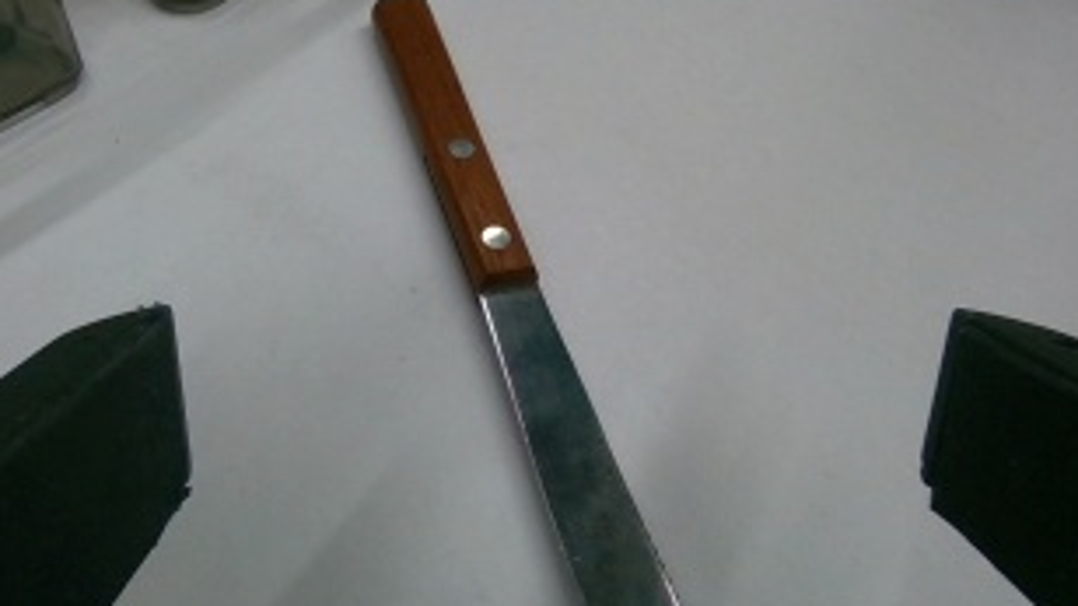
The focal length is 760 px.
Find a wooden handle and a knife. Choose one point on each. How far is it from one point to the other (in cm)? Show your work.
Wooden handle: pixel (463, 173), depth ≈ 16.7 cm
Knife: pixel (624, 579), depth ≈ 12.3 cm
Difference across the image ≈ 7.7 cm
Depth difference = 16.7 − 12.3 = 4.4 cm
Distance = √(difference across the image² + depth difference²) = √(7.7² + 4.4²) = 8.9 cm
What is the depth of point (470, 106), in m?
0.20
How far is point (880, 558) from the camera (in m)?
0.13
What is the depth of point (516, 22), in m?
0.22
